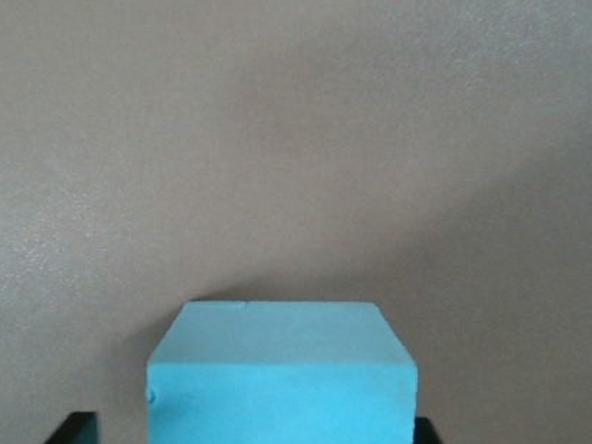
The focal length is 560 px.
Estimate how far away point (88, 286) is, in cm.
17.9
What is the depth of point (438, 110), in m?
0.174
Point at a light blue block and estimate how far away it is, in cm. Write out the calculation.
Location: (283, 402)
Endpoints: (149, 439), (411, 439)
Apparent size = 411 − 149 = 262 px
Actual size ≈ 5.9 cm
Depth = focal length × actual size / apparent size = 560 × 5.9 / 262 = 12.6 cm
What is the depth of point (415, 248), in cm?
18.0
